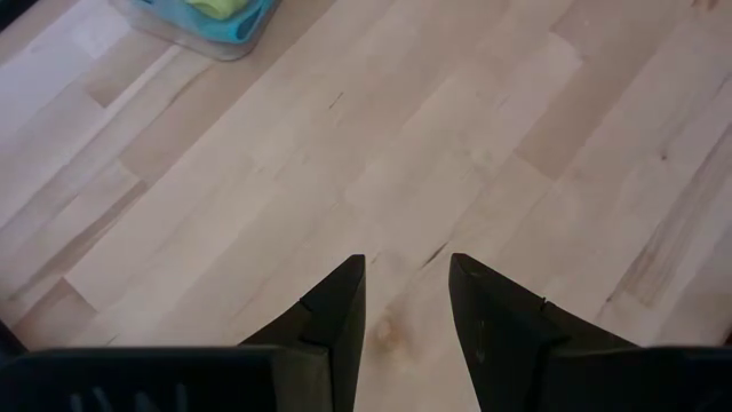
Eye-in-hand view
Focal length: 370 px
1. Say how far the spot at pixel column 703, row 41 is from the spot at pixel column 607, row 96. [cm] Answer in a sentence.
Measured in 3D, the distance from the spot at pixel column 703, row 41 to the spot at pixel column 607, row 96 is 11.9 centimeters.
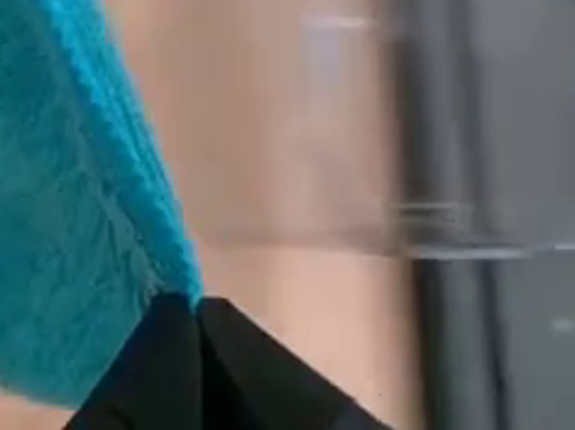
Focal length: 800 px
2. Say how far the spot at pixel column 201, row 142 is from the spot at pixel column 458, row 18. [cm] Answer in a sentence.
Measured in 3D, the distance from the spot at pixel column 201, row 142 to the spot at pixel column 458, row 18 is 23.4 centimeters.
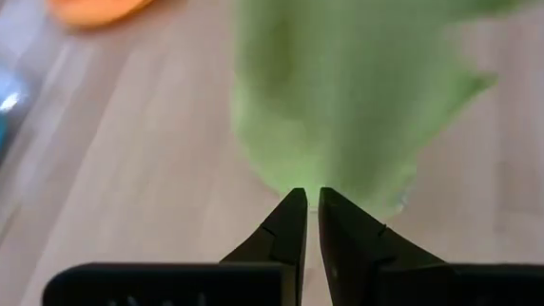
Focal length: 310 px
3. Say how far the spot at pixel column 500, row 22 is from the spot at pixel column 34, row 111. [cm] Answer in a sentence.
Measured in 3D, the distance from the spot at pixel column 500, row 22 to the spot at pixel column 34, row 111 is 49.1 centimeters.
